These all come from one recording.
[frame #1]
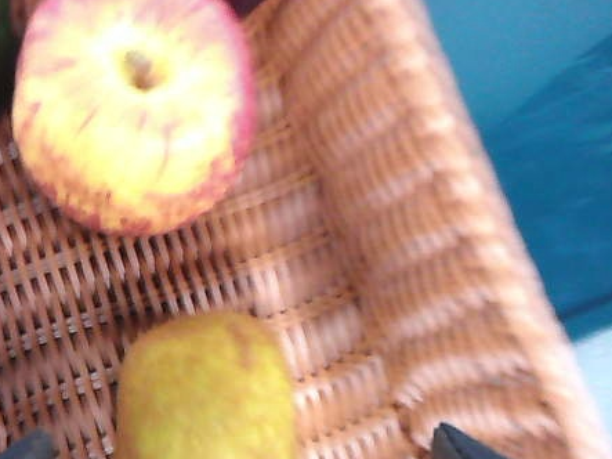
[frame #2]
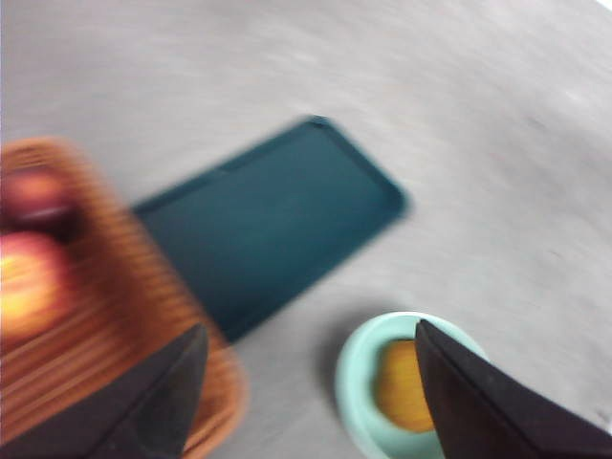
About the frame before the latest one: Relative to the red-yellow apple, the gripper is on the right.
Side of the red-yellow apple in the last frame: left.
